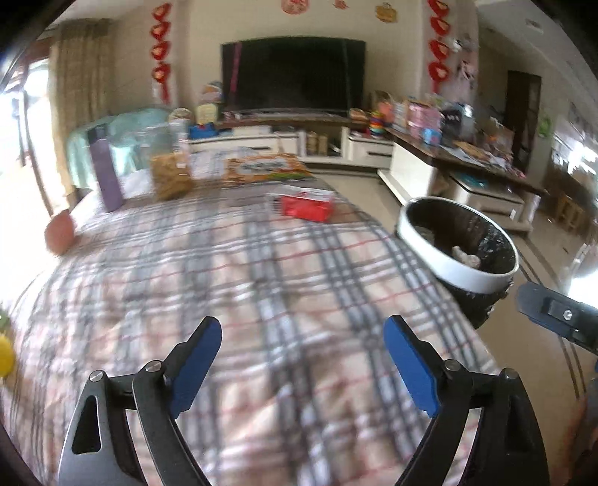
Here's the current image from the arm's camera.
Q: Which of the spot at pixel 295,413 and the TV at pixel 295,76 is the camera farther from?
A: The TV at pixel 295,76
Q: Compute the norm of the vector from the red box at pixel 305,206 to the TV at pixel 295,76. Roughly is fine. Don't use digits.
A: One hundred seventy-two centimetres
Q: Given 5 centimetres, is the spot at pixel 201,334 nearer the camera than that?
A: No
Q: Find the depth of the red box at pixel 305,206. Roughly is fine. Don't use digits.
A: Thirty centimetres
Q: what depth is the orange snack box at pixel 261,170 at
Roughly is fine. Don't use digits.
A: Forty-one centimetres
